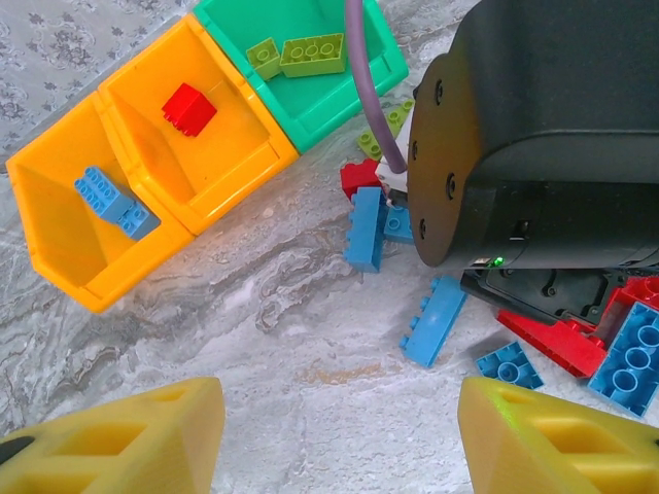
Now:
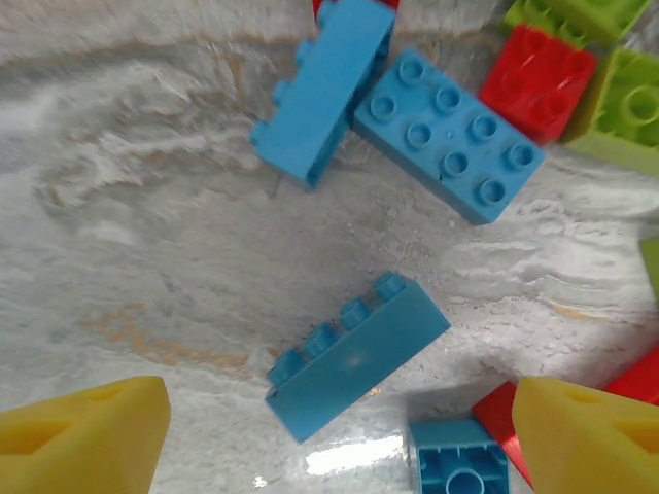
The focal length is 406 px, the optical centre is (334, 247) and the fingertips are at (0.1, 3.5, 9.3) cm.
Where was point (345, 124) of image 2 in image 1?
[381, 237]
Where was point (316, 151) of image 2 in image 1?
[372, 250]
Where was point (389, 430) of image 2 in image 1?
[467, 372]
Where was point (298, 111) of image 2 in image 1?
[357, 238]
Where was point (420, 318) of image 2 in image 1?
[453, 289]
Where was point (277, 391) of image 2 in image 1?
[405, 347]
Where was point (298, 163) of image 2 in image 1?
[366, 257]
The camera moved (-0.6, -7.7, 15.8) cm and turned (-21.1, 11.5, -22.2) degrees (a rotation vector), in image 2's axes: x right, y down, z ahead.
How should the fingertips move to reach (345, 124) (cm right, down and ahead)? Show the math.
Same point in image 1: (381, 237)
Lens distortion: small
With the camera's turn undone = (381, 237) rotated by (21.1, -11.5, 22.2) degrees = (332, 87)
Parallax in y = 87 - 124 = -37 px
Pixels from centre = 87 - 247 = -160 px
Depth = (focal length × move down - pixels from centre × move ahead) / parallax = (406 × (-7.7) - (-160) × 15.8) / (-37) = (-3126.2 - (-2528)) / (-37) = -598.2 / (-37) = 16.2 cm
Right of the camera = (x - centre x) × depth / focal length = (345 - 334) × 16.2 / 406 = 0.4 cm
Down from the camera = (y - centre y) × depth / focal length = (124 - 247) × 16.2 / 406 = -4.9 cm
From the fingertips = (right, down, depth) - fingertips = (0.4, -4.9, 16.2) - (0.1, 3.5, 9.3) = (0.3, -8.4, 6.9) cm
Is that point where the fingertips would close? no
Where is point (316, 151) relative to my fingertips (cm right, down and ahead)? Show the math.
Same point in image 1: (372, 250)
Lens distortion: small
With the camera's turn undone = (372, 250) rotated by (21.1, -11.5, 22.2) degrees = (317, 96)
Parallax in y = 96 - 151 = -55 px
Pixels from centre = 96 - 247 = -151 px
Depth = (focal length × move down - pixels from centre × move ahead) / parallax = (406 × (-7.7) - (-151) × 15.8) / (-55) = (-3126.2 - (-2385.8)) / (-55) = -740.4 / (-55) = 13.5 cm
Right of the camera = (x - centre x) × depth / focal length = (316 - 334) × 13.5 / 406 = -0.6 cm
Down from the camera = (y - centre y) × depth / focal length = (151 - 247) × 13.5 / 406 = -3.2 cm
From the fingertips = (right, down, depth) - fingertips = (-0.6, -3.2, 13.5) - (0.1, 3.5, 9.3) = (-0.7, -6.7, 4.2) cm
Is that point where the fingertips would close? no
